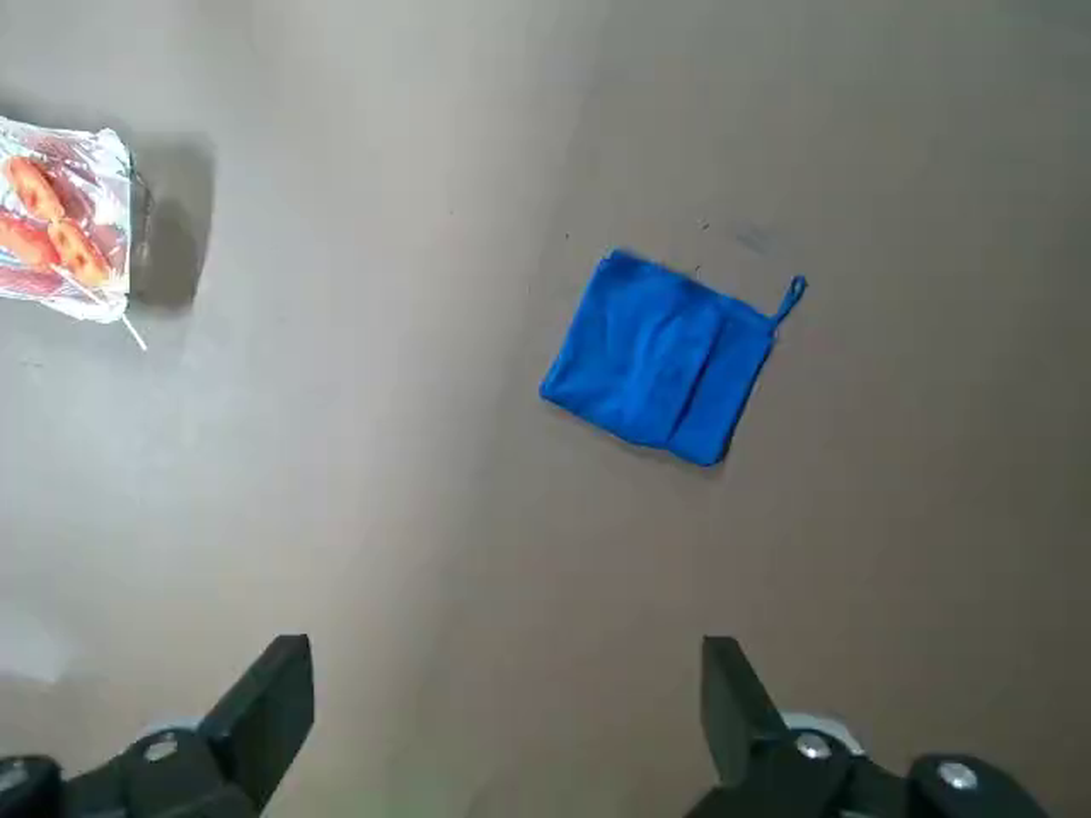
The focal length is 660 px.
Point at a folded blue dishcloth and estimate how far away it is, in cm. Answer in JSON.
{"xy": [660, 360], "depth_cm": 58.2}
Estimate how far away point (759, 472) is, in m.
0.60
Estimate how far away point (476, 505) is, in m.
0.61
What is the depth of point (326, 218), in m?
0.58
